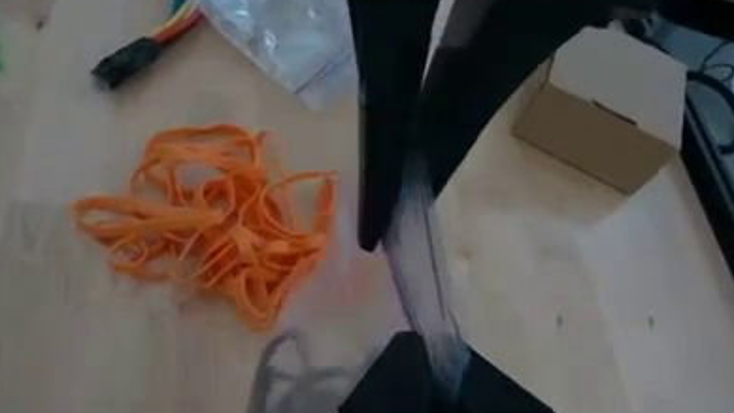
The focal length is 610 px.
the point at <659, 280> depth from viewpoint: 419mm
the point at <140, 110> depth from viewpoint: 367mm
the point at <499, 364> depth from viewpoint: 343mm
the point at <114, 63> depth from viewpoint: 363mm
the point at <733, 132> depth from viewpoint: 1856mm
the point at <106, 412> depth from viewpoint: 268mm
